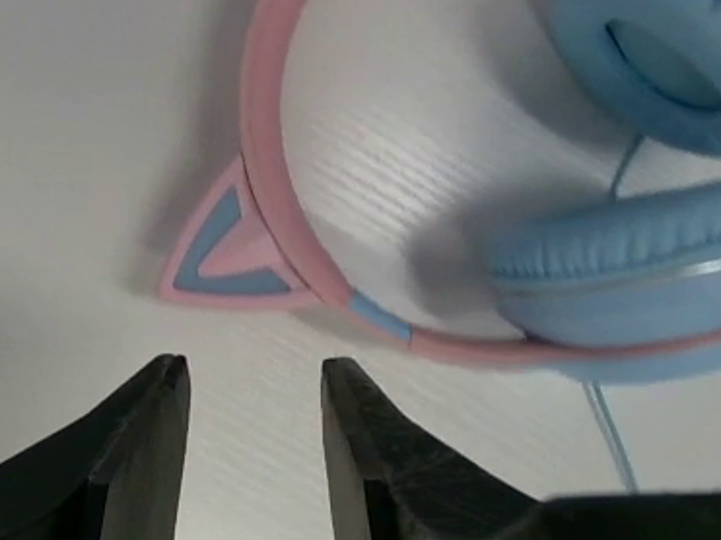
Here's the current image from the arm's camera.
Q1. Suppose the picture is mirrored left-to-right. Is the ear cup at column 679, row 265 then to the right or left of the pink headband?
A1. left

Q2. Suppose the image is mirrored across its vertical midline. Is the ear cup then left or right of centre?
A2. left

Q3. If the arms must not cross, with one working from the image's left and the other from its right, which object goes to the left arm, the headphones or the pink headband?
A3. the pink headband

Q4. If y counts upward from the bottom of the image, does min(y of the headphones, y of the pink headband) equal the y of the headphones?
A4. no

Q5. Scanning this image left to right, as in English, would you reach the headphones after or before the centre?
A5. after

